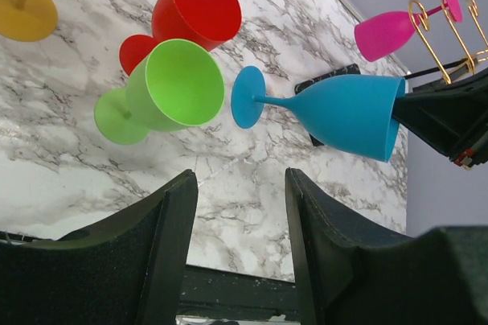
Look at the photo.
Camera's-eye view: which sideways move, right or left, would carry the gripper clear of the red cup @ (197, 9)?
right
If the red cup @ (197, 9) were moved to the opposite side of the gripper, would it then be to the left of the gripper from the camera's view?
no
